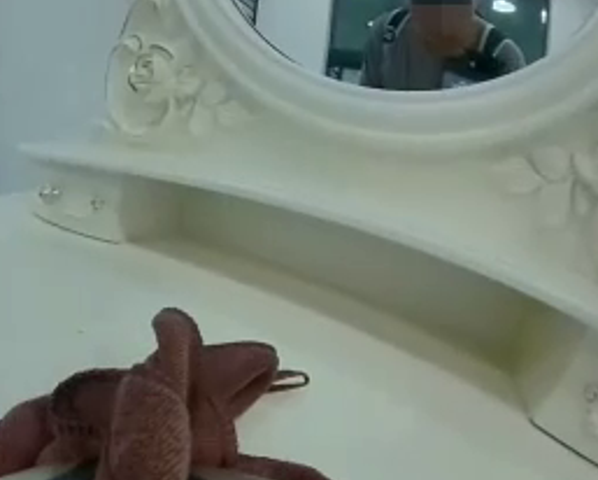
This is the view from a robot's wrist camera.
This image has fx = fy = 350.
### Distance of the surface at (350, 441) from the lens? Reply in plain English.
From the viewpoint of this photo, the surface at (350, 441) is 7.0 in away.

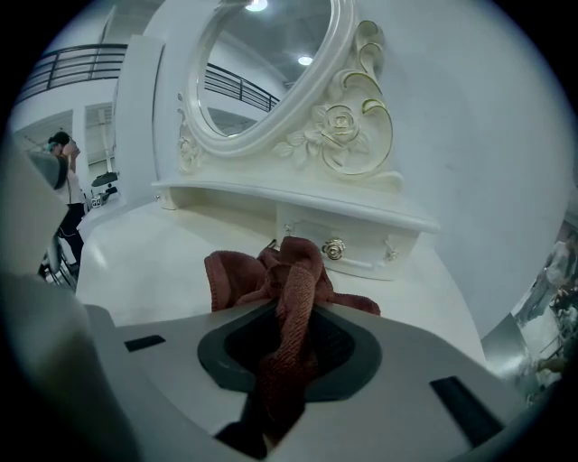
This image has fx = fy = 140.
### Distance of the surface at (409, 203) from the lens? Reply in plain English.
From the viewpoint of this photo, the surface at (409, 203) is 7.4 in away.

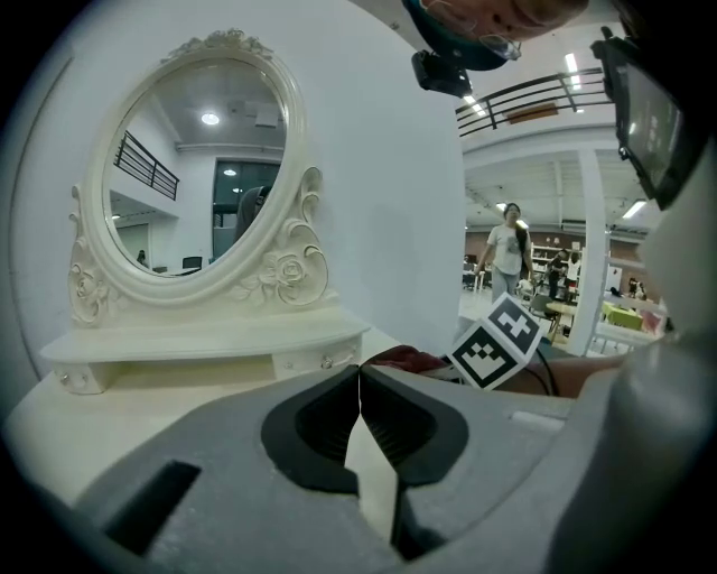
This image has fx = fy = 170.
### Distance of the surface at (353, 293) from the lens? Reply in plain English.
From the viewpoint of this photo, the surface at (353, 293) is 18.2 in away.

